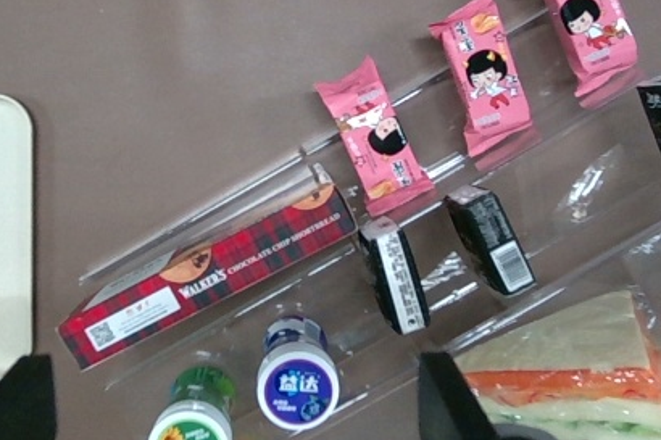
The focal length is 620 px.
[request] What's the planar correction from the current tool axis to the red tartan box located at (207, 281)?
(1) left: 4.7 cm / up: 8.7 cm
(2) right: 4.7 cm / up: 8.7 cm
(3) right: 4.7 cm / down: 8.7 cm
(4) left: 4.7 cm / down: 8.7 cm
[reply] 4
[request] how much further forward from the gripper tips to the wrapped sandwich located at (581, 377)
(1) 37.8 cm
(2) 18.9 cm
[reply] 2
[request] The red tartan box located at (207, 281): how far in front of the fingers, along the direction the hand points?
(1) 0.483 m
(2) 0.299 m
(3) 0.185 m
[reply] 2
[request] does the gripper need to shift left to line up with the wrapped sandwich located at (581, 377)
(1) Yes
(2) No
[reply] 2
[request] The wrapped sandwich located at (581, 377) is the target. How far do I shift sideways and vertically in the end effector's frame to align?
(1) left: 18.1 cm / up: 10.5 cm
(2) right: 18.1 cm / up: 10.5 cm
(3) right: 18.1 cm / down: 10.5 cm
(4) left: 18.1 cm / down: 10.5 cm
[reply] 3
